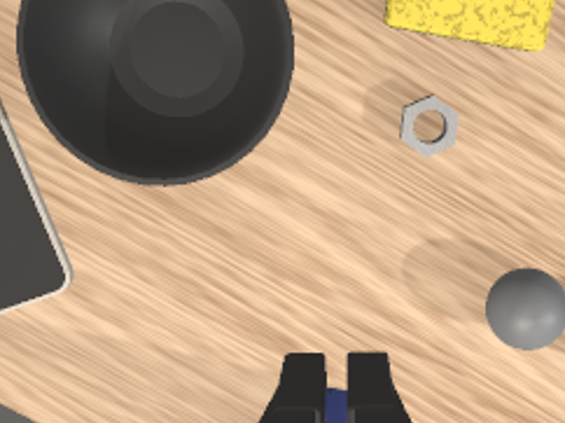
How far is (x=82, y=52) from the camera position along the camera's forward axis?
1.344ft

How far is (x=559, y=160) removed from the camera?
0.417m

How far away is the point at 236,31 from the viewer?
41.3 cm

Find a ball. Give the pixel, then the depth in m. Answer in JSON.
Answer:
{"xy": [526, 309], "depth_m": 0.392}

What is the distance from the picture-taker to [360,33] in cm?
41.4

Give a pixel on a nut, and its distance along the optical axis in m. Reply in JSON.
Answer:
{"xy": [442, 139], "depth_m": 0.406}

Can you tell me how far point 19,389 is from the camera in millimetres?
457

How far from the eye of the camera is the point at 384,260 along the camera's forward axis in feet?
1.418

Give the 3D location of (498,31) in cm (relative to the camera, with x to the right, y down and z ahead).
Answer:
(9.7, -8.1, 38.5)

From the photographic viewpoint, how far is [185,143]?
41.1 centimetres

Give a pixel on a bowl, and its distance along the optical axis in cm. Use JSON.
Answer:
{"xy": [155, 45], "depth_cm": 41.8}

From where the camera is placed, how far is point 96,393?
17.90 inches
